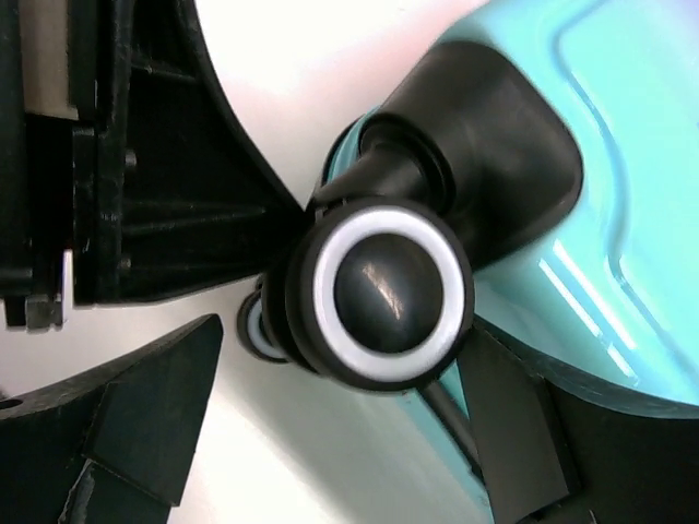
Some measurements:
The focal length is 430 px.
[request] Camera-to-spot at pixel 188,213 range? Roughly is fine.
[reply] 12 cm.
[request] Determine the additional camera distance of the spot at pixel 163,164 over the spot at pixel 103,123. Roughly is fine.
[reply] 2 cm.
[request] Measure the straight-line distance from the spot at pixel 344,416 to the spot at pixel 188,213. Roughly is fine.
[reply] 25 cm.
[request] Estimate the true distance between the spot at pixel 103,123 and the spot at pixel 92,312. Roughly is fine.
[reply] 24 cm.
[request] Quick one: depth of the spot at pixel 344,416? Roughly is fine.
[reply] 33 cm.
